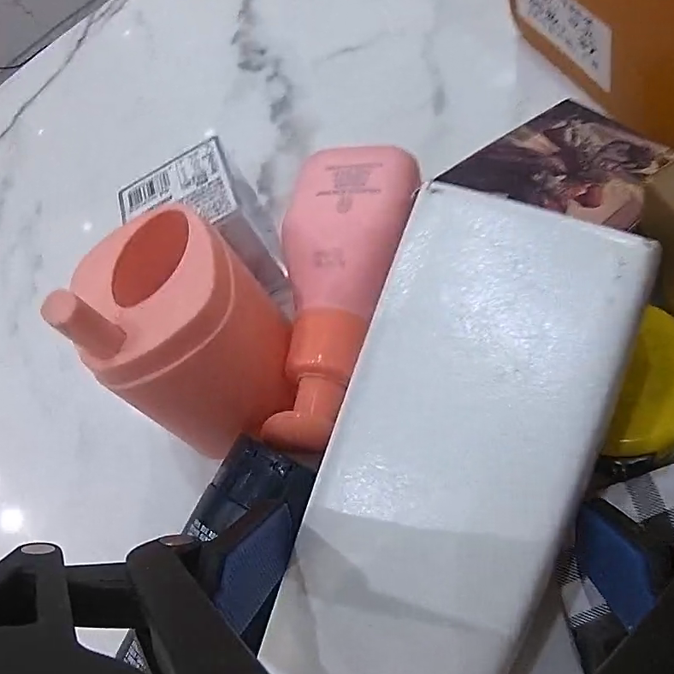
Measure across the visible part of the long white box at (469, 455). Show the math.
Real span ≈ 5.5 cm
Endpoints: (341, 412), (579, 492)
Span in pixels = √((579 − 341)² + (492 − 412)²) = 251 px
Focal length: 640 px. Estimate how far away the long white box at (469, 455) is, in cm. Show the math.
Distance from the camera = focal length × real span ÷ span in pixels = 640 × 5.5 ÷ 251 = 14.0 cm
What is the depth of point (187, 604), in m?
0.080
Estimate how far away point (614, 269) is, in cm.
13.3
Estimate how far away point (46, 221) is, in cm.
29.4
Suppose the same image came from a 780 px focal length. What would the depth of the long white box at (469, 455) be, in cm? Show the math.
Distance from the camera = focal length × real span ÷ span in pixels = 780 × 5.5 ÷ 251 = 17.1 cm
